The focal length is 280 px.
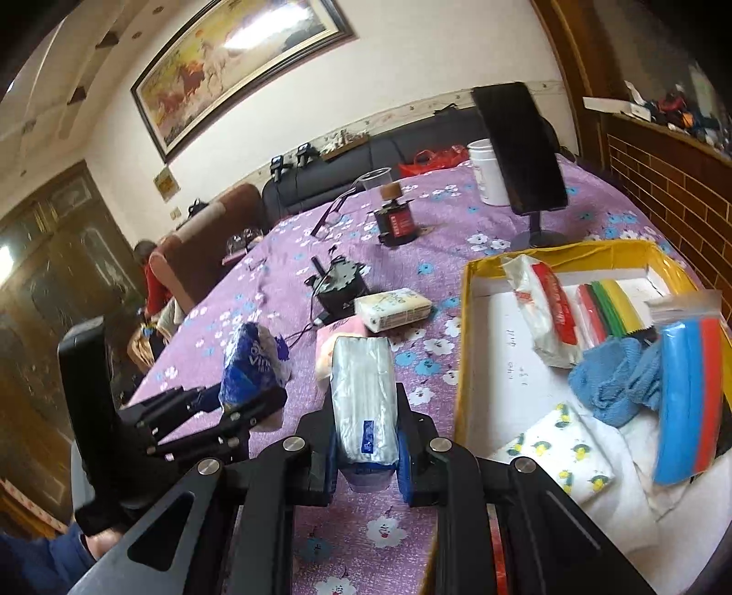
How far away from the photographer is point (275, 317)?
412 mm

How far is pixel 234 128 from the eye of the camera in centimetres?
159.4

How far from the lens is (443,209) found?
0.464 meters

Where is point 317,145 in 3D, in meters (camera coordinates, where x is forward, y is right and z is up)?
(1.613, -0.290, 1.140)

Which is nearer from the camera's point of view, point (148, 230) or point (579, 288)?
point (579, 288)

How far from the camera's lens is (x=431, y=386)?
221 millimetres

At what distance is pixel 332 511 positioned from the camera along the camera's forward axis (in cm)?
16.3

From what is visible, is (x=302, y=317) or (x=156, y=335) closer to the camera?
(x=302, y=317)

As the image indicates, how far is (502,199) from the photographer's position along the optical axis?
392mm

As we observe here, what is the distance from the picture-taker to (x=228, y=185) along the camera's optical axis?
1926 millimetres

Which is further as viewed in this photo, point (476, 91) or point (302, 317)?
point (302, 317)

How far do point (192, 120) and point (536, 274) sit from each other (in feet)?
8.329

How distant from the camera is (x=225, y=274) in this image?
1599 mm

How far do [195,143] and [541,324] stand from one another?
8.407 ft

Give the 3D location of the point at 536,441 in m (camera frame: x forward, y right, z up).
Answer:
(0.113, 0.090, -0.064)

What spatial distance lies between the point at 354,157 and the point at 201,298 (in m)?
1.192

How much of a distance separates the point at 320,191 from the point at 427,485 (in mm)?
1723
